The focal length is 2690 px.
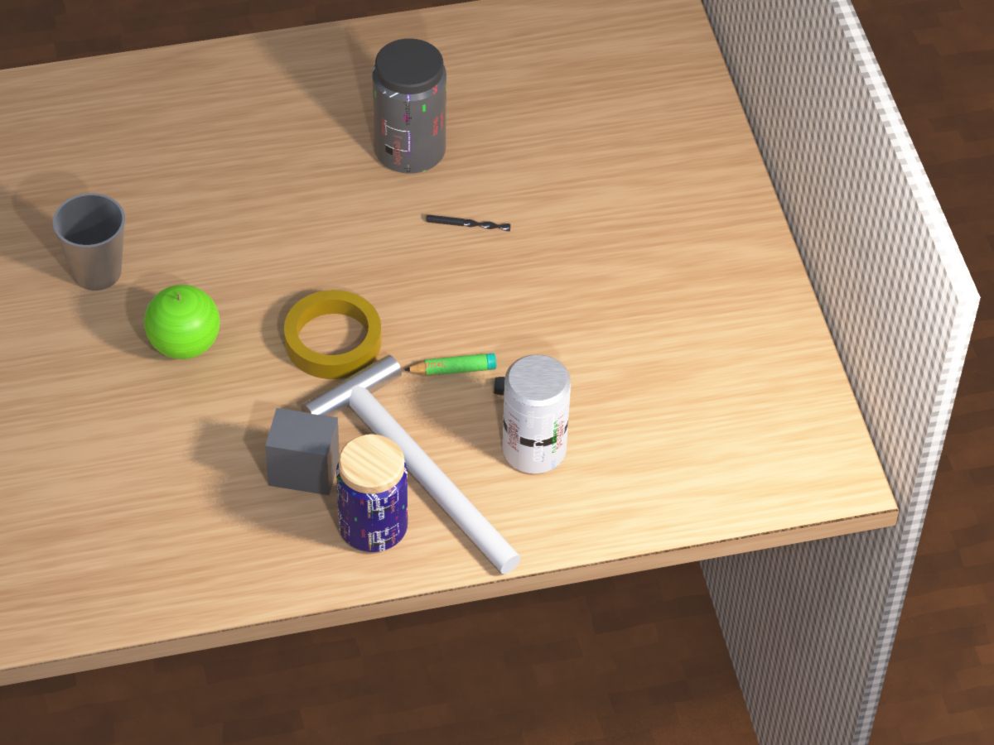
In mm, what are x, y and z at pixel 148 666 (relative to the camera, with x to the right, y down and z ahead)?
(-469, 397, 3624)

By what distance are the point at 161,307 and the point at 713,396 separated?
585mm

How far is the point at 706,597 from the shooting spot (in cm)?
371.0

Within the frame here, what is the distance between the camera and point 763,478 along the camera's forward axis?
2.77 metres

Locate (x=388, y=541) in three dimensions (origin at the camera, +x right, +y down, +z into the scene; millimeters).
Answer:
(-108, 169, 2685)

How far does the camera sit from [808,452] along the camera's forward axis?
2.79 meters

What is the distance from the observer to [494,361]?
9.294 ft

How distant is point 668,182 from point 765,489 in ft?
1.41

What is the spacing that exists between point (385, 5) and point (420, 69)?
152.4 cm

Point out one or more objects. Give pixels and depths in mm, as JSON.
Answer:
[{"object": "block", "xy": [302, 451], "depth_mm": 2690}, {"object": "jar", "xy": [409, 106], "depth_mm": 2923}]

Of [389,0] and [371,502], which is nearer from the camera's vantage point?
[371,502]

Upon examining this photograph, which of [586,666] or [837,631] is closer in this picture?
[837,631]

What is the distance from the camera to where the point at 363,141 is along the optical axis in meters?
3.04

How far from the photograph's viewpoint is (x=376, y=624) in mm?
3672

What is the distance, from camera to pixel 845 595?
9.914ft

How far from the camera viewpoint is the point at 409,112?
9.612ft

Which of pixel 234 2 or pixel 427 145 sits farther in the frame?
pixel 234 2

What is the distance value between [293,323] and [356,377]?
0.330ft
